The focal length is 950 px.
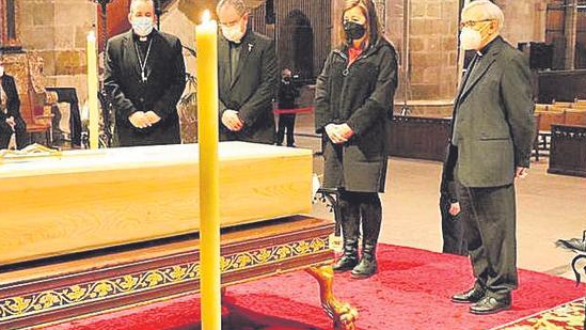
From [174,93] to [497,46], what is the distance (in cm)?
193

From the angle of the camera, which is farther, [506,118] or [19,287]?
[506,118]

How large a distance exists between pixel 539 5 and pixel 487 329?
19.5 metres

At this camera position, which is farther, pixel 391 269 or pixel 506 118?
pixel 391 269

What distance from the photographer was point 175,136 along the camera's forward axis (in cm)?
583

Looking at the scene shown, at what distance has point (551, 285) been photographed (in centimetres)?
554

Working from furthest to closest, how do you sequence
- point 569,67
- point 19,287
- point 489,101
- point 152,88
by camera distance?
point 569,67
point 152,88
point 489,101
point 19,287

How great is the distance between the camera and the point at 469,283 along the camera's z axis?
5.48 metres

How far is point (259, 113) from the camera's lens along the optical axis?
18.8 ft

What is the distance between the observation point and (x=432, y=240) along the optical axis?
703 centimetres

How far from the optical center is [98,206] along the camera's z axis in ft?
11.8

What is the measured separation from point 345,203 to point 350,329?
4.38ft

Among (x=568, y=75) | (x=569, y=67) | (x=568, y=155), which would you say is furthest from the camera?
(x=569, y=67)

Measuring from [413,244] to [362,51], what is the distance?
1965mm

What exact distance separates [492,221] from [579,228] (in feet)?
10.1

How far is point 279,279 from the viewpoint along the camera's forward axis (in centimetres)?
557

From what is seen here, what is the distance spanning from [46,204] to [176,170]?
0.61m

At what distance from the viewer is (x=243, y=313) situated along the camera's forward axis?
4829 millimetres

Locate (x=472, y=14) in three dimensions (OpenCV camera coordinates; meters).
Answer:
(0.89, -0.75, 4.83)

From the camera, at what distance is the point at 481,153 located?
190 inches

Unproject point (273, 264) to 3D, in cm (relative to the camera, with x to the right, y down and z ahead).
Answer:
(-8, 44, 416)

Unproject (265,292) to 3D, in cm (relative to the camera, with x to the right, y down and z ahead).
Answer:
(-15, 71, 525)
